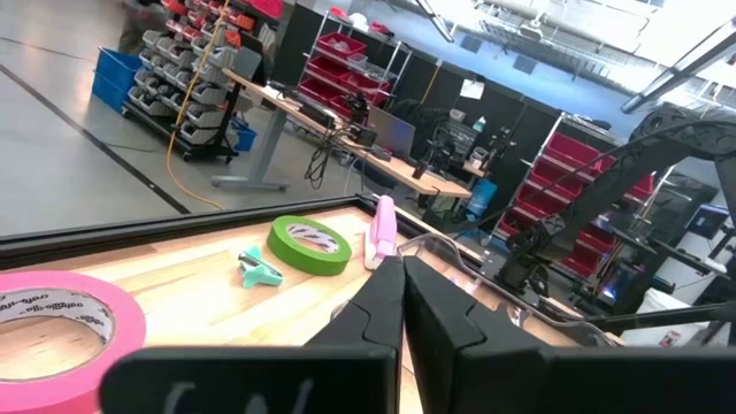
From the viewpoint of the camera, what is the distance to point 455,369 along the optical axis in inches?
2.37

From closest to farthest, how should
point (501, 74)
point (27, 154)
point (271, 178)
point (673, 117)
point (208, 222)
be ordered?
point (208, 222)
point (673, 117)
point (27, 154)
point (271, 178)
point (501, 74)

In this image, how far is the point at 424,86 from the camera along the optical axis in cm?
514.9

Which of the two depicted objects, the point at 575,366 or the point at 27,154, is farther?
the point at 27,154

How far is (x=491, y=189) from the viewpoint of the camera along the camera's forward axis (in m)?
4.553

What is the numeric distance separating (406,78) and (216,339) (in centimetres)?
532.9

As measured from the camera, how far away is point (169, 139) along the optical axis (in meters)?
2.971

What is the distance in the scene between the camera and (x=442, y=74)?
5.070 metres

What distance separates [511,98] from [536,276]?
449.5 cm

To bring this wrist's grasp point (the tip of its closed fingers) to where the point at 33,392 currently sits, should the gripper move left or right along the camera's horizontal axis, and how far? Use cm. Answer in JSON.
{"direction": "left", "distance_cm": 19.8}

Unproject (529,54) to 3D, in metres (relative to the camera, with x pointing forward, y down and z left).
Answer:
(4.611, -1.944, -1.975)

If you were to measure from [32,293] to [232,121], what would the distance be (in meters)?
3.282

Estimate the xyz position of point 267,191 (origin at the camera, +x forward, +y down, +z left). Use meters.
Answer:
(3.098, -0.158, 0.863)

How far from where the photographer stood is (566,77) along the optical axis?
448.1 cm

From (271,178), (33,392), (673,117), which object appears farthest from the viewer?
(271,178)

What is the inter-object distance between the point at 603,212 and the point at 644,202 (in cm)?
403.8

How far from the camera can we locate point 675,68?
350.8 centimetres

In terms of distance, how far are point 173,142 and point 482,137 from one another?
11.749 feet

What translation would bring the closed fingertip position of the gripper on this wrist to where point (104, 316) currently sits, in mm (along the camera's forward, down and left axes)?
(165, 60, 209)

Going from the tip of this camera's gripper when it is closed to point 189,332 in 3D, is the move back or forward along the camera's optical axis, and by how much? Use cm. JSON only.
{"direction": "forward", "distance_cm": 20.8}

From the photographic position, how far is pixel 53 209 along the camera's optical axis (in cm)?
172.4

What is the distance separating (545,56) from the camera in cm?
453.0

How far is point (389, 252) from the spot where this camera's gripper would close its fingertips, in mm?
464

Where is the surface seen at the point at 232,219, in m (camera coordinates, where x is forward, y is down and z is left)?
(0.510, 0.012, 0.190)

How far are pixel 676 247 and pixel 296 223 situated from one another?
4059 mm

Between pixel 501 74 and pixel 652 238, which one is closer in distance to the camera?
pixel 652 238

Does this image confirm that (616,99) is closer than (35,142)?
No
